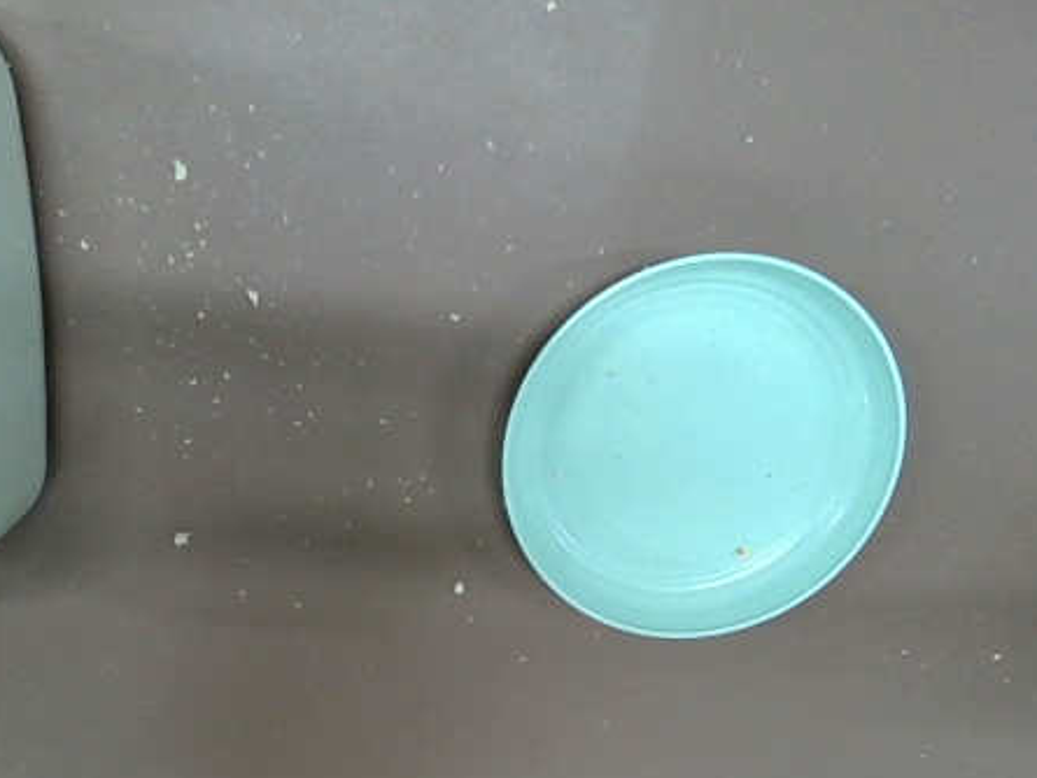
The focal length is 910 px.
Does the crumb-dotted blue plate at (709, 427) measure under 12 centimeters across? Write 1 for yes and 0 for no.

0

which direction does the crumb-dotted blue plate at (709, 427) have to move sideways to be centered in the pic?

left

